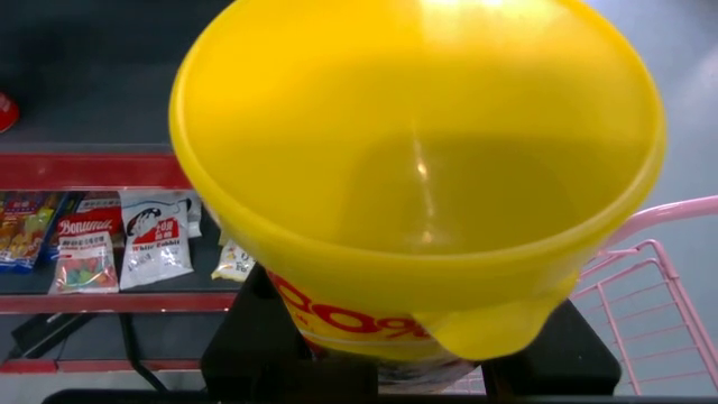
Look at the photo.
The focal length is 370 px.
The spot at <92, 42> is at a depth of 452 mm.
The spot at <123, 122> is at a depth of 371 mm.
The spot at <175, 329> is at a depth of 1041 mm.
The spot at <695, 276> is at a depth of 1294 mm.
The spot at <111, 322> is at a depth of 1048 mm.
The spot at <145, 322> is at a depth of 1046 mm.
